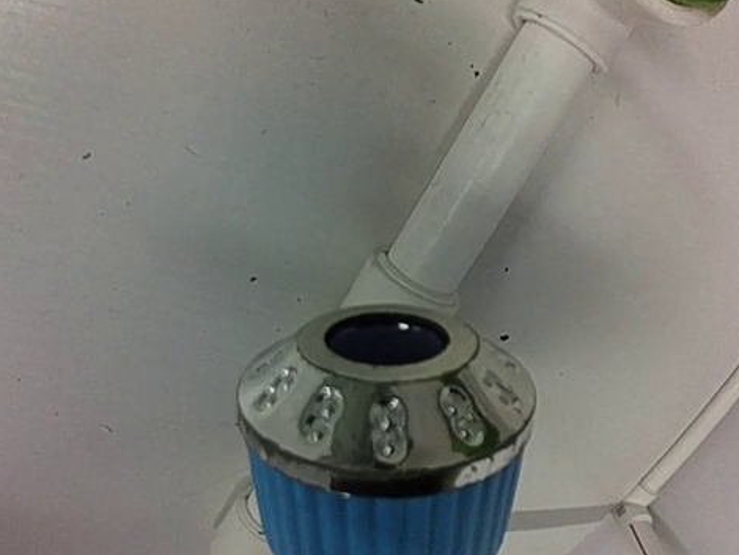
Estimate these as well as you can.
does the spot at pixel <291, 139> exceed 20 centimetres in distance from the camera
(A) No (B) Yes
(A) No

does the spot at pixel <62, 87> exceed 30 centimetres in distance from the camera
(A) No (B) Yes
(A) No

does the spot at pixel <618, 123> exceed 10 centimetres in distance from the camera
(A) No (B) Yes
(B) Yes

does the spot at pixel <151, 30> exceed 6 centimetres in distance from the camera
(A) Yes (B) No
(A) Yes

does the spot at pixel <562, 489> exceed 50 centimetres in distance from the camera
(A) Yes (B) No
(B) No

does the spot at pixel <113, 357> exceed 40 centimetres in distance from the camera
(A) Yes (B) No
(B) No

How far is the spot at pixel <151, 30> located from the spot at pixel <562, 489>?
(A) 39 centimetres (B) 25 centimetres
(A) 39 centimetres

